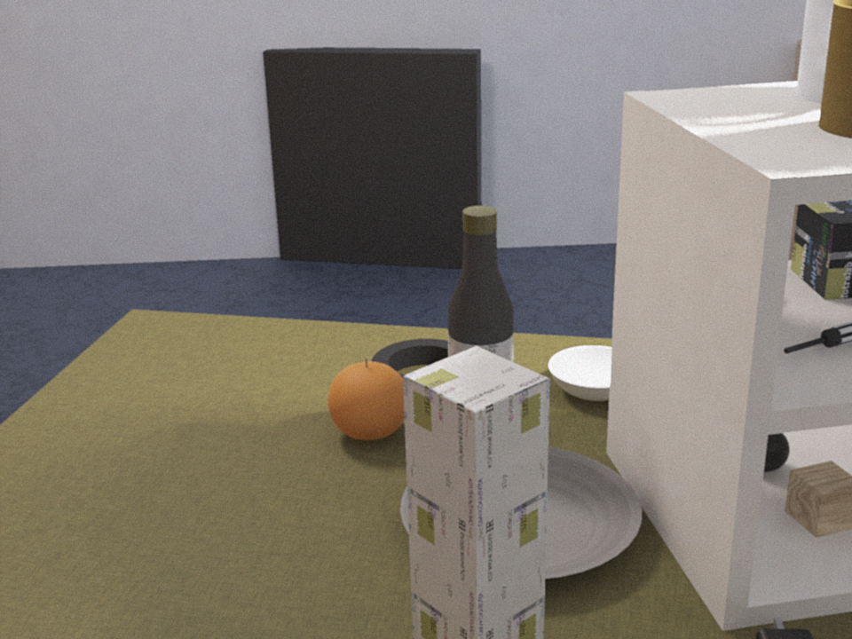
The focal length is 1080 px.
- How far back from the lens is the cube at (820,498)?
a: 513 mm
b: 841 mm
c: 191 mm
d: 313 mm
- b
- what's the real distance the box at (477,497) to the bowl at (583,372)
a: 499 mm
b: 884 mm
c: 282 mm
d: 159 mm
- a
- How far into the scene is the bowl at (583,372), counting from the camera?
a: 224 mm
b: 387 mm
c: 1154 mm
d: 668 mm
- c
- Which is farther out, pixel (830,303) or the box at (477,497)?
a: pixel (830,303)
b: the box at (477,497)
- a
